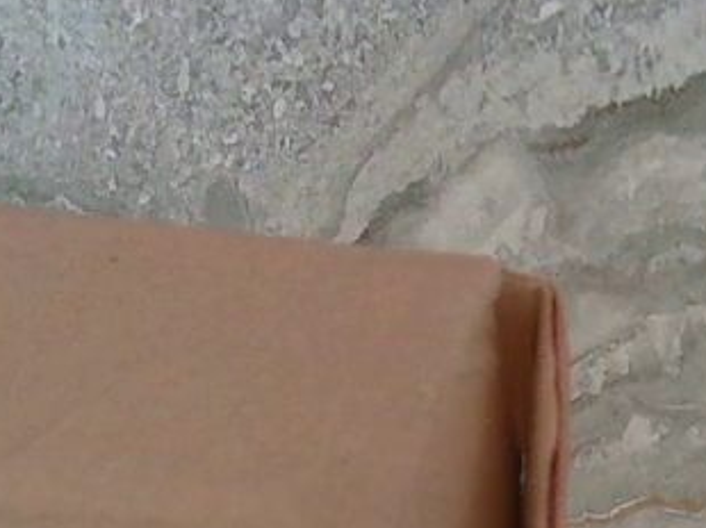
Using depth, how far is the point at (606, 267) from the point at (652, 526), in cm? 4.0 centimetres
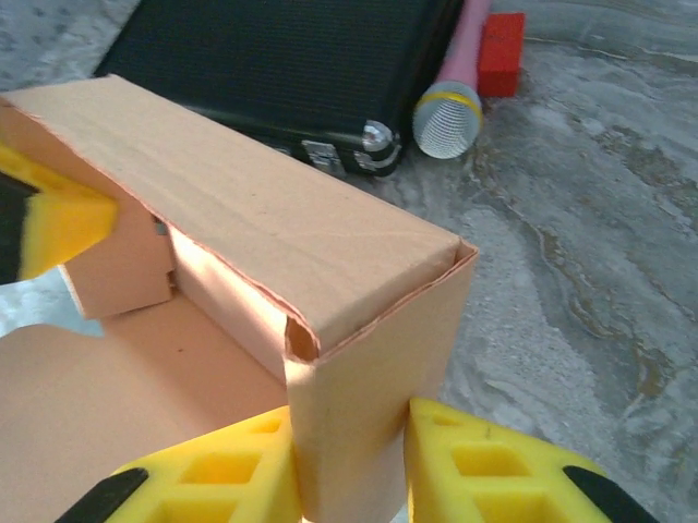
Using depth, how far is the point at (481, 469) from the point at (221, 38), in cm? 38.9 centimetres
